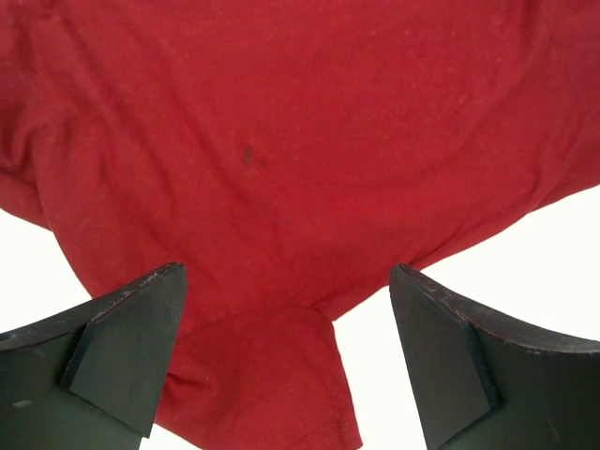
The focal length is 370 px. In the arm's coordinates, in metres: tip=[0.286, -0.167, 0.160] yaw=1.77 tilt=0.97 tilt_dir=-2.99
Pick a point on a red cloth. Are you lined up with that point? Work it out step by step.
Red cloth: at (291, 149)
Where the gripper would land if lowered straight down: (283, 264)
Offset right in the image ≈ 0.007 m
Offset up in the image ≈ 0.094 m
Image right, in the arm's axes = (cos(yaw), sin(yaw)) = (cos(1.77), sin(1.77)) = (-0.198, 0.980)
Image up, in the arm's axes = (-sin(yaw), cos(yaw)) = (-0.980, -0.198)
Move = offset right × image right + offset up × image up = 0.007 × (-0.198, 0.980) + 0.094 × (-0.980, -0.198) = (-0.094, -0.012) m
Goal = tip + move = (0.286, -0.167) + (-0.094, -0.012) = (0.192, -0.179) m
Distance to move = √((-0.094)² + (-0.012)²) = 0.095 m
Lined up (within 0.02 m)? 0.095 ≥ 0.02, so no
